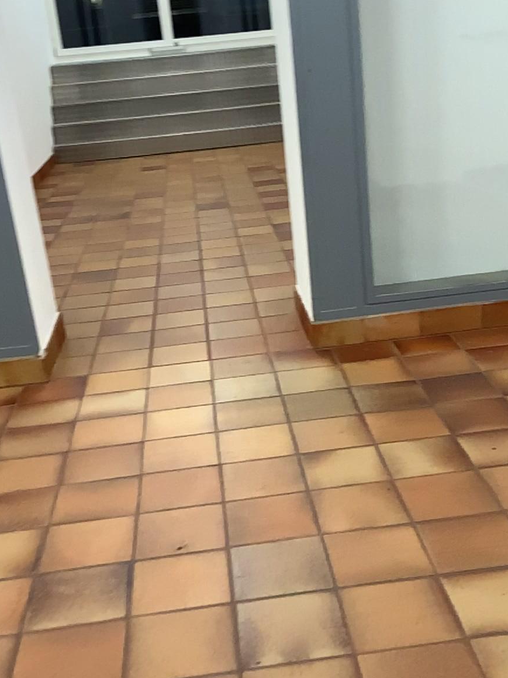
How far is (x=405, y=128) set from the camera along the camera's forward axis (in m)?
4.01

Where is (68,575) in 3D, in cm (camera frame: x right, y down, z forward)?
(-48, 62, 243)

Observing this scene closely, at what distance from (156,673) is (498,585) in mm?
825

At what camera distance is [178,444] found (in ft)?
10.2

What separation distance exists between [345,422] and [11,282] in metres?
1.52

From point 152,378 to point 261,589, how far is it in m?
1.54

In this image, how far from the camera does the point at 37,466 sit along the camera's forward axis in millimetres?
3055

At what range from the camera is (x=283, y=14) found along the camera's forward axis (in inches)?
135

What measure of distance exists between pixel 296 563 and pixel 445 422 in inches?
35.1

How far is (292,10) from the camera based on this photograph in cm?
343

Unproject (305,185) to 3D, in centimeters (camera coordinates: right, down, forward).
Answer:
(20, -61, 369)

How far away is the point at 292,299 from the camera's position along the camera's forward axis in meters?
4.44

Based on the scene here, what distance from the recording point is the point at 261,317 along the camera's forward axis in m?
4.26

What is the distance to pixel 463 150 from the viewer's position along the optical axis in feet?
13.3

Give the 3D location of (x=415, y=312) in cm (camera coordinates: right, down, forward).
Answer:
(70, -11, 401)

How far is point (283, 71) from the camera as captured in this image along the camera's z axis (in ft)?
11.6
